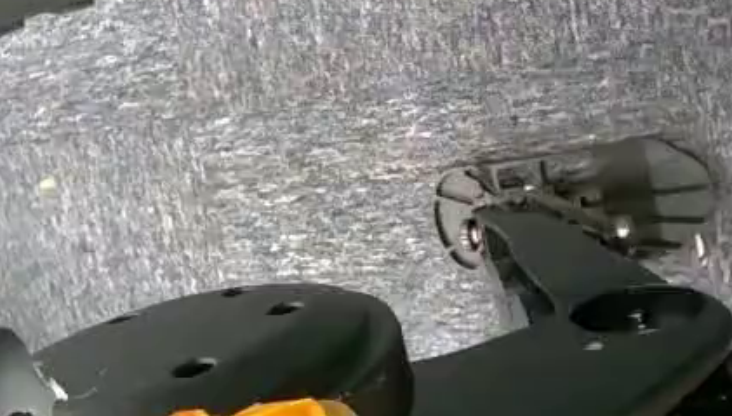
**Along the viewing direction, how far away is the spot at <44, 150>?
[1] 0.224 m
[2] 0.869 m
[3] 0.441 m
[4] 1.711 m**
2

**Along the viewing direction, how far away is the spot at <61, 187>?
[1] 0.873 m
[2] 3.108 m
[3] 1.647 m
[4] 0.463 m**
1

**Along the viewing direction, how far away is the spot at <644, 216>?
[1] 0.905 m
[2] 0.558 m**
2

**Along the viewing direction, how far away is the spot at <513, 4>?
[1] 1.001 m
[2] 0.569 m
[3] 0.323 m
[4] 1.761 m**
2

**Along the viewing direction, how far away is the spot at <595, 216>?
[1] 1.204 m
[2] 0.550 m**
2

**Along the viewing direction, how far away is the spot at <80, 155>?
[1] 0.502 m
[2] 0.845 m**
2

